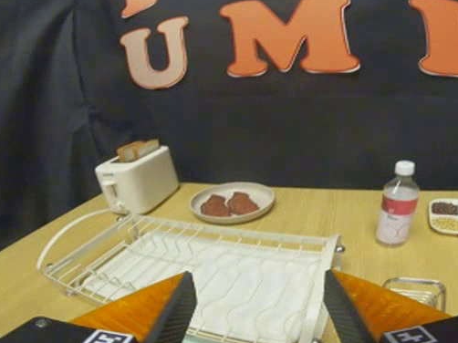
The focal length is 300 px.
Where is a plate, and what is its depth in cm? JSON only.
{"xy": [260, 192], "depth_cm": 73.6}
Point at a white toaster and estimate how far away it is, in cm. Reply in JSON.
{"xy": [138, 182], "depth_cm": 67.3}
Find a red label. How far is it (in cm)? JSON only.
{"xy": [398, 207], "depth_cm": 43.4}
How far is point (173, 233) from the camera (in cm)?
58.7
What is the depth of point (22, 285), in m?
0.421
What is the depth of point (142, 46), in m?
0.906
